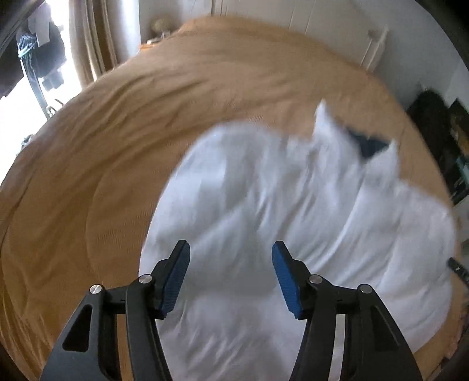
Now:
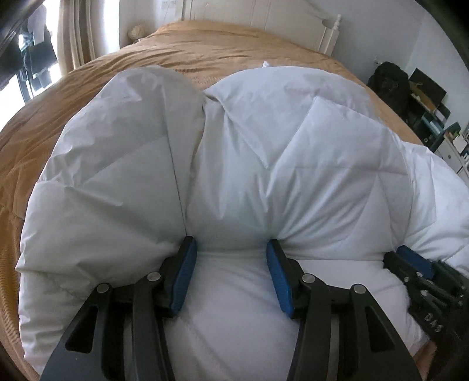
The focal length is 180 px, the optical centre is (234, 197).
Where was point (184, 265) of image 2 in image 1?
on the gripper
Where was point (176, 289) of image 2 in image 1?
on the gripper
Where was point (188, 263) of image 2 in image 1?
on the gripper
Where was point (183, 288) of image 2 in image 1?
on the gripper
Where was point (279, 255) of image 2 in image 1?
on the gripper
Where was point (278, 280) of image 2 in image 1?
on the gripper
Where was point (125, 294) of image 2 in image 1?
on the gripper
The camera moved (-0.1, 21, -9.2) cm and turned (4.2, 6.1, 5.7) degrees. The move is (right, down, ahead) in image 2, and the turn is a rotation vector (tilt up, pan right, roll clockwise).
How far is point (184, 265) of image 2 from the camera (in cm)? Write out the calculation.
Same point in image 1: it moves with the camera, so can't triangulate
Estimated depth ≈ 8.5 cm
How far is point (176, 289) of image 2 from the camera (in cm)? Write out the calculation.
Same point in image 1: it moves with the camera, so can't triangulate
Estimated depth ≈ 7.0 cm
